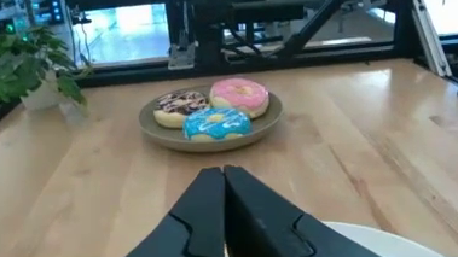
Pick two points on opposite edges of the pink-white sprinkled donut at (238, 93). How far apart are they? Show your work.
Actual span ≈ 7.9 cm
Edge pixels: (212, 87), (267, 105)
Apparent span = √((267 − 212)² + (105 − 87)²) = 58 px
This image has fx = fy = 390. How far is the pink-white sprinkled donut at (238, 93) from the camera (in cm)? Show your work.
Depth = focal length × actual span / apparent span = 390 × 7.9 / 58 = 53.1 cm
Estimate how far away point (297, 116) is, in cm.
51.3
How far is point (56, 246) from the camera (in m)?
0.34
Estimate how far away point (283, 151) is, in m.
0.44
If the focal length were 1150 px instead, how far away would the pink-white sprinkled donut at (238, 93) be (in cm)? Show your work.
Depth = focal length × actual span / apparent span = 1150 × 7.9 / 58 = 156.6 cm
